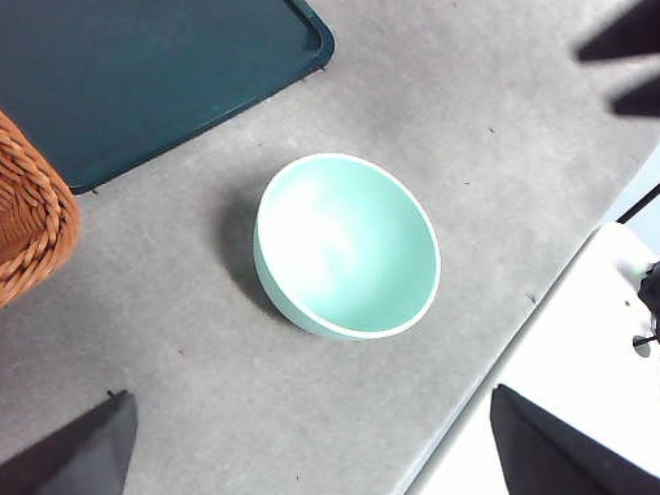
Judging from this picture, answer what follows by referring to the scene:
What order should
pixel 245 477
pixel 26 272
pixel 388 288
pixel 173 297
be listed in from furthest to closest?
pixel 388 288 → pixel 173 297 → pixel 245 477 → pixel 26 272

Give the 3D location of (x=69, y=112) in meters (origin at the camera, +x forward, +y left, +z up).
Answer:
(0.366, 0.162, 0.084)

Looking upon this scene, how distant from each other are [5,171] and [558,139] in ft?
1.572

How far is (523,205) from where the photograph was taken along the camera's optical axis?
20.19 inches

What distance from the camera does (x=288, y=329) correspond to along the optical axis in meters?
0.371

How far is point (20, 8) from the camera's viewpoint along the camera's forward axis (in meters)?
0.381

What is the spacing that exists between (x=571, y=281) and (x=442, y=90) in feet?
0.656

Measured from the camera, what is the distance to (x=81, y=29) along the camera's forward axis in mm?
395

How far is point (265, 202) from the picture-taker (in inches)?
13.56

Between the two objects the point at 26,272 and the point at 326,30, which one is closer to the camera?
the point at 26,272

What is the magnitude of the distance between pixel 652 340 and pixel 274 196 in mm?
352

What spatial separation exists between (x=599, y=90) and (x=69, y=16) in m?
0.522

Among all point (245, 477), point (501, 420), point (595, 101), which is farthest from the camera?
point (595, 101)

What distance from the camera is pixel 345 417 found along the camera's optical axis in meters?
0.361

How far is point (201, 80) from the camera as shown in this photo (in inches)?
16.52

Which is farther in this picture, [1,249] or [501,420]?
[1,249]

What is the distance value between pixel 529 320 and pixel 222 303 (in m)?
0.245

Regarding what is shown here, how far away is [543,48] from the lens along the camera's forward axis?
631 mm

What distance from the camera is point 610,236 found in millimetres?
542

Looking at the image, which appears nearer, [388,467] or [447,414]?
[388,467]

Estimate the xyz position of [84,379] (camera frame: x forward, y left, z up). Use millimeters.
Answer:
(308, 129, -70)

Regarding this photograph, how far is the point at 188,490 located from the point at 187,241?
14.5 centimetres

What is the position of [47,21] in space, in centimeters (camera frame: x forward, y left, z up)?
(38.7, 18.5, 14.8)
